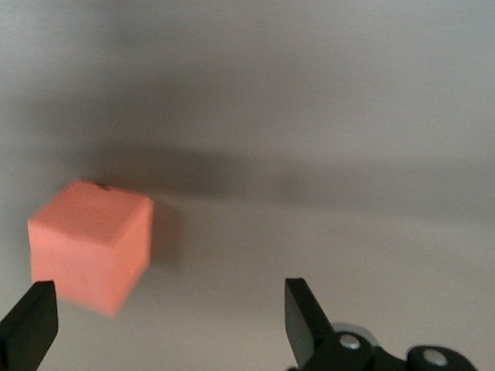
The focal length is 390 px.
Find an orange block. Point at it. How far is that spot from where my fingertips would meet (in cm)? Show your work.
Where the fingertips would meet: at (171, 285), depth ≈ 16.4 cm
Orange block: at (90, 233), depth ≈ 23.3 cm
Ahead = object depth − fingertip depth = 23.3 − 16.4 = 6.9 cm
Right of the fingertips ≈ -5.3 cm
Down from the fingertips ≈ -0.6 cm
Straight-line distance = √(ahead² + right² + down²) = √(6.9² + (-5.3)² + (-0.6)²) = 8.7 cm
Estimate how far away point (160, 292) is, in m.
0.335
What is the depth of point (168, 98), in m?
0.261
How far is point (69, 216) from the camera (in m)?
0.247
